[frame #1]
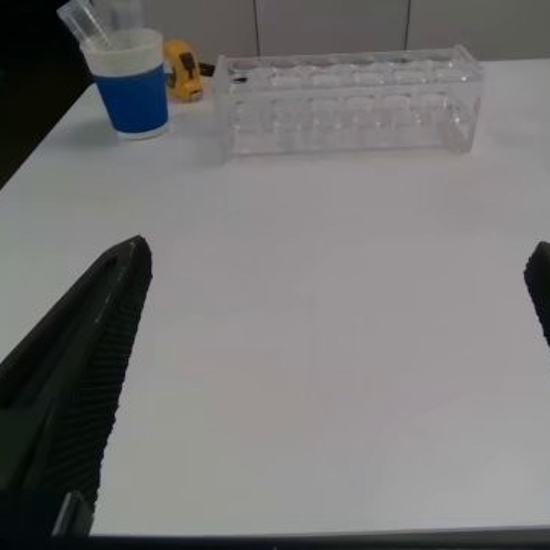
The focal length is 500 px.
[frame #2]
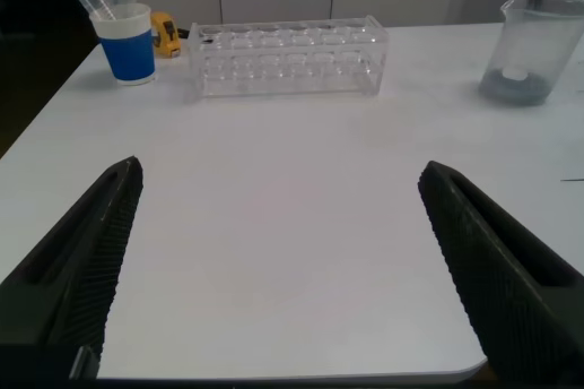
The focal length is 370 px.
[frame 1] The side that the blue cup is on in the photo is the left.
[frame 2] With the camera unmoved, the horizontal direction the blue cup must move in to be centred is right.
